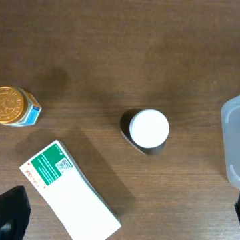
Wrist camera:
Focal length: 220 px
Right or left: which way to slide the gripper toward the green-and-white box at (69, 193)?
Measured against the claw, the green-and-white box at (69, 193) lies left.

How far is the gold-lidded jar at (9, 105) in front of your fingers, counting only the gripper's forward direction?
Along where the gripper points, the separation between its tips and the gold-lidded jar at (9, 105) is 13.4cm.

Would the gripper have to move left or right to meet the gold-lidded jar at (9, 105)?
Measured against the claw, the gold-lidded jar at (9, 105) lies left.

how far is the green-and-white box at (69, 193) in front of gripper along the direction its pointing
Moving straight along its axis, the tool tip reaches the level of the green-and-white box at (69, 193) after 10.5cm.

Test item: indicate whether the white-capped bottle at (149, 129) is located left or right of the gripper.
In the photo, the white-capped bottle at (149, 129) is found to the right of the gripper.

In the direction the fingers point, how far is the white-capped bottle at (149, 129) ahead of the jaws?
The forward offset of the white-capped bottle at (149, 129) from the gripper's fingertips along the tool axis is 7.4cm.

